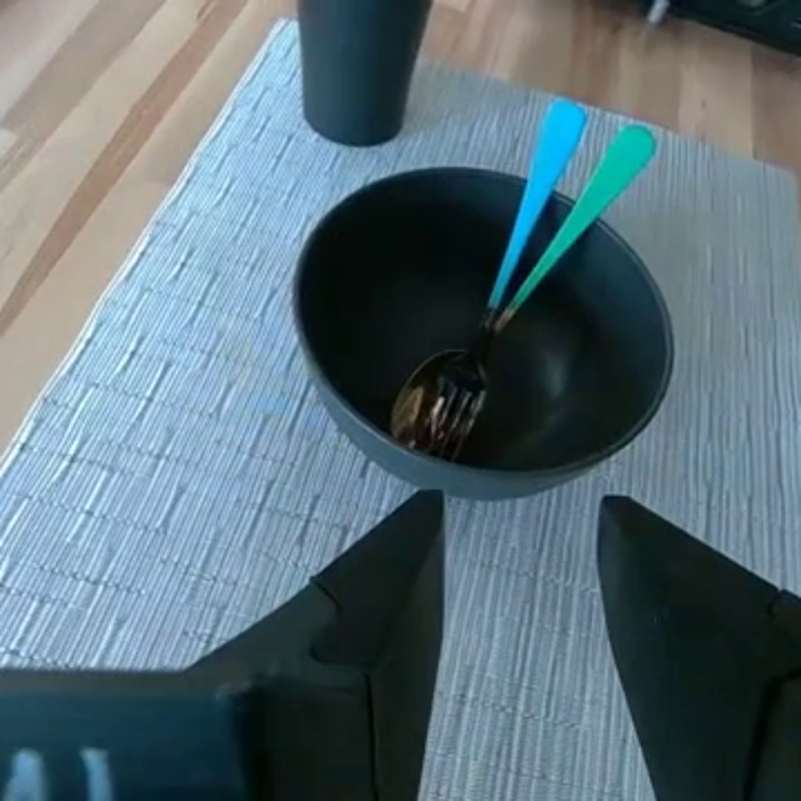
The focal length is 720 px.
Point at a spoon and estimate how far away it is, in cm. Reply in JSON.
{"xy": [437, 408], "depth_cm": 32.0}
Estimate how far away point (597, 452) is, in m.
0.26
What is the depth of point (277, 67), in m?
0.45
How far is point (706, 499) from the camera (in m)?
0.35
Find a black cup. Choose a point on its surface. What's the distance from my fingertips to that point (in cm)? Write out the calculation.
Where the fingertips would meet: at (537, 533), depth ≈ 11.0 cm
Black cup: at (339, 41), depth ≈ 36.8 cm
Ahead = object depth − fingertip depth = 36.8 − 11.0 = 25.8 cm
Right of the fingertips ≈ -7.8 cm
Down from the fingertips ≈ -20.7 cm
Distance = √(ahead² + right² + down²) = √(25.8² + (-7.8)² + (-20.7)²) = 34.0 cm
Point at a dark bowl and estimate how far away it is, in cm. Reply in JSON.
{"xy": [399, 265], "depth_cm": 33.6}
